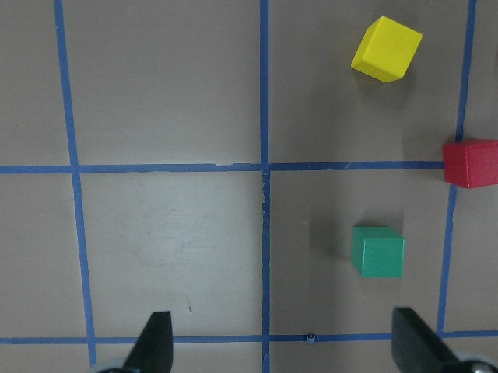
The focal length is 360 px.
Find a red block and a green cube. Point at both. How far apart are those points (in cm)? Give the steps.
Red block: pixel (471, 161), depth ≈ 40.5 cm
Green cube: pixel (377, 248), depth ≈ 42.2 cm
Offset in the image plane ≈ 14.2 cm
Depth offset = 42.2 − 40.5 = 1.7 cm
Total distance = √(offset in the image plane² + depth offset²) = √(14.2² + 1.7²) = 14.3 cm
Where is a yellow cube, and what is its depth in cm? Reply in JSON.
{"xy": [386, 50], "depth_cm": 38.1}
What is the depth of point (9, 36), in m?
0.422
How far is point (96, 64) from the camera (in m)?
0.429
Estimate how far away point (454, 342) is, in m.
0.500
